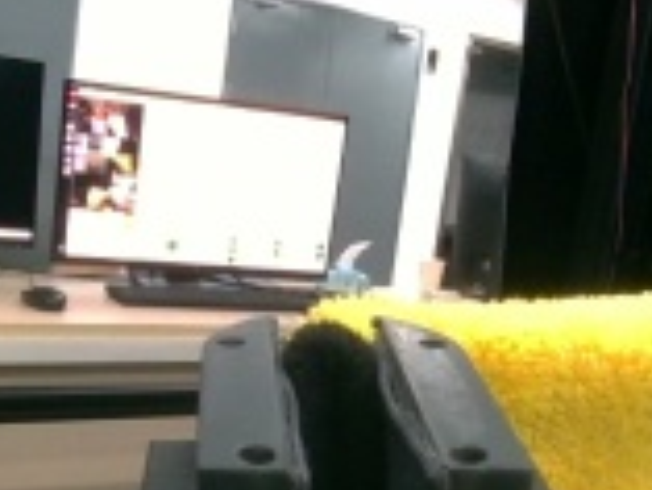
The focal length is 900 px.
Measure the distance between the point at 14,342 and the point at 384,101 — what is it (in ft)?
14.730

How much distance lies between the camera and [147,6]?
4.625 metres

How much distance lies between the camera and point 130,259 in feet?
5.937

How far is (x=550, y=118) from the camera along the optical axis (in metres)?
1.542

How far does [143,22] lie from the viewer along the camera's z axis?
4624 millimetres

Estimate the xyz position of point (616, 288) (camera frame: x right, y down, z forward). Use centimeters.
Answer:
(48.2, 7.7, 156.6)

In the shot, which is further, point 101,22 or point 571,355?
point 101,22

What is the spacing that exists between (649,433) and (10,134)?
169.5 cm

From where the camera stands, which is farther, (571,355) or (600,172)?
(600,172)

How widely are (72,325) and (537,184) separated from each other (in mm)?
796

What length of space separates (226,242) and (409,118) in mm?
3980

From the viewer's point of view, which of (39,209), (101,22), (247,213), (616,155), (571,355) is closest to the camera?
(571,355)

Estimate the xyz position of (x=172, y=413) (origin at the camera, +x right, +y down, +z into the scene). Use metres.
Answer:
(-0.204, 0.222, 1.166)

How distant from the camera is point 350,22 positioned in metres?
5.405

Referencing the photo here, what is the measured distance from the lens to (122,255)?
5.906 ft

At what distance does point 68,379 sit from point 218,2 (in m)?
3.777

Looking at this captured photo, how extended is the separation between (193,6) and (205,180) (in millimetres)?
3166

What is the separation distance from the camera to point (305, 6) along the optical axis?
17.033 feet

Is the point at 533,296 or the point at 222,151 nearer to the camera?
the point at 533,296

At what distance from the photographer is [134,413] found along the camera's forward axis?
1139mm

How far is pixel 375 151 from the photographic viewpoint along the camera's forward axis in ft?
18.450

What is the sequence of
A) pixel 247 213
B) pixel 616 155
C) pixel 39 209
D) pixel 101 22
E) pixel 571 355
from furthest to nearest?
pixel 101 22, pixel 247 213, pixel 39 209, pixel 616 155, pixel 571 355

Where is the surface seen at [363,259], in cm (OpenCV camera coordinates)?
(8.4, 3.9, 218.9)
